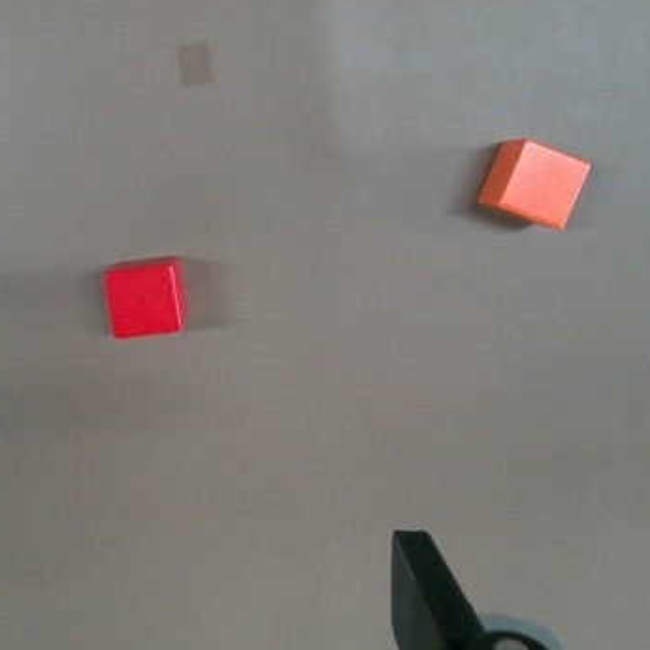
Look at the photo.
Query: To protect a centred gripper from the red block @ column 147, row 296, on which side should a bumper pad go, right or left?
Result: left
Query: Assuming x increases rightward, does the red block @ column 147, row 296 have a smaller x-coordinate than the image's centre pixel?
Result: yes
